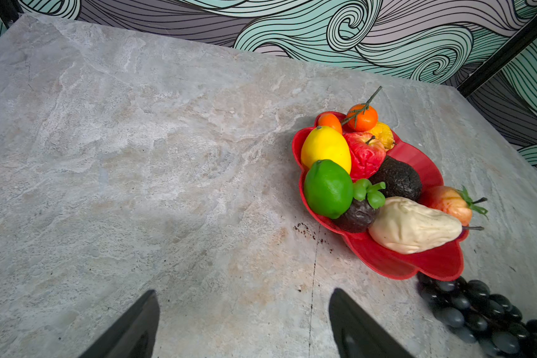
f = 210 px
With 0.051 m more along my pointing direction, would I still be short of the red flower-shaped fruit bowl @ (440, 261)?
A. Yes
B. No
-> A
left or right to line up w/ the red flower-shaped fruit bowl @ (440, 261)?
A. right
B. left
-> A
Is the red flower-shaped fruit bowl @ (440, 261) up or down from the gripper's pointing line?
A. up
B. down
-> B
